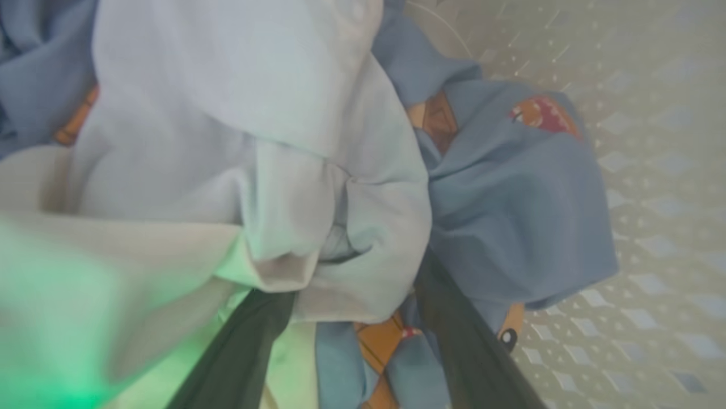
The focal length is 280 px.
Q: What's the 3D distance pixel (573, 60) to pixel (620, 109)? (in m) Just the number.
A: 0.038
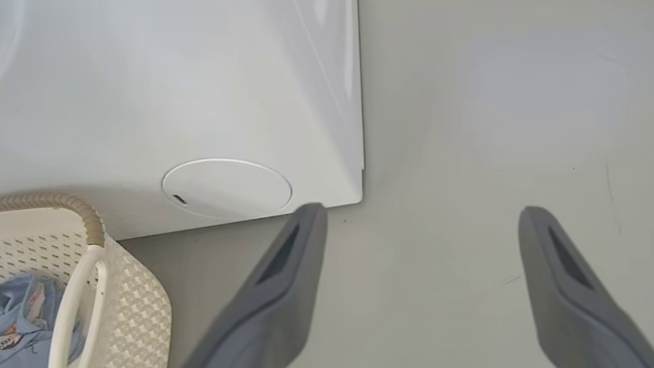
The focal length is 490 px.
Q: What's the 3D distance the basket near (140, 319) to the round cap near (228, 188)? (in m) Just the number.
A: 0.117
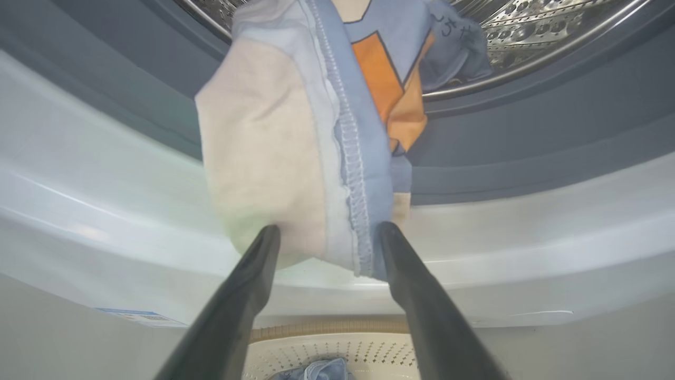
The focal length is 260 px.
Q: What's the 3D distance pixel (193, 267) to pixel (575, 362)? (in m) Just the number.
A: 0.480
